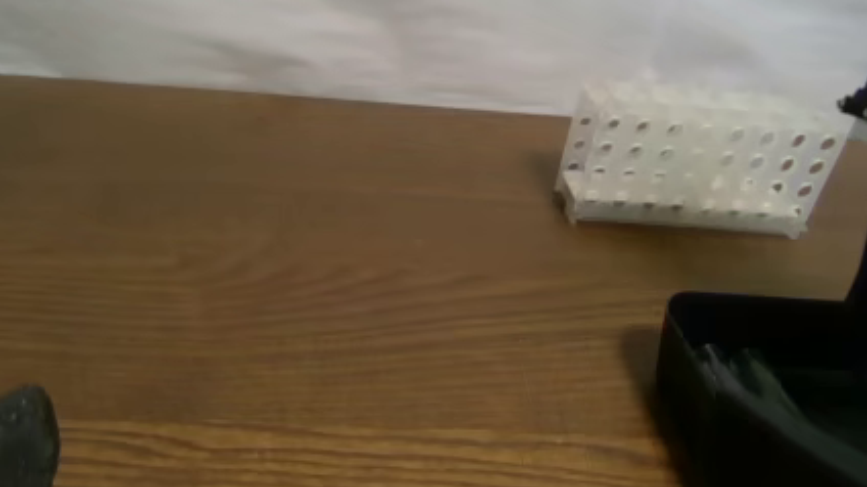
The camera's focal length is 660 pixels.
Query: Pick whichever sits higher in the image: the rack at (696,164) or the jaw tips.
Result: The rack at (696,164)
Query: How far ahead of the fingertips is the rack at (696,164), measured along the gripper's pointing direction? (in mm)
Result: 357 millimeters
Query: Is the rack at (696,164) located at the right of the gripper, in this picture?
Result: Yes
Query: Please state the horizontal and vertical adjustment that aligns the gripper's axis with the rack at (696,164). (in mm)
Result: 215 millimeters to the right; 119 millimeters down
